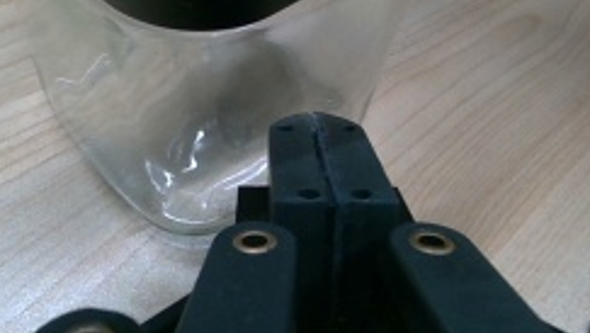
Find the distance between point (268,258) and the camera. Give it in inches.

Point (268,258) sits about 2.8 inches away.

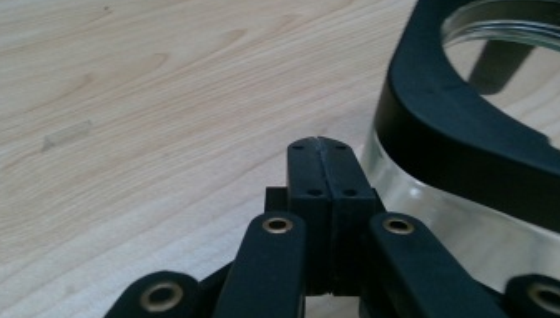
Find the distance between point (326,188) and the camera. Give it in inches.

Point (326,188) sits about 3.4 inches away.

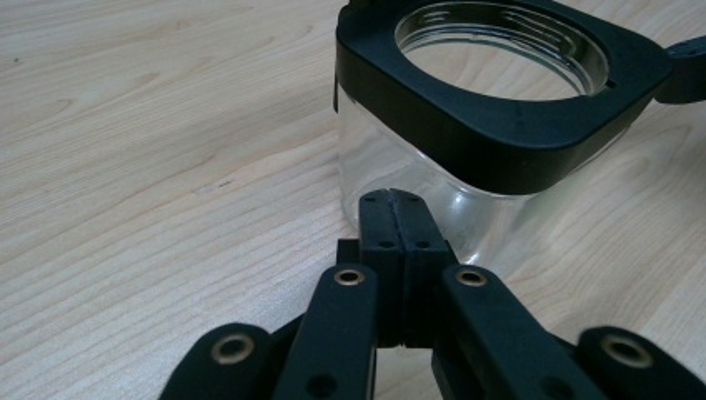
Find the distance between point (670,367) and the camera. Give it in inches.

Point (670,367) sits about 2.1 inches away.

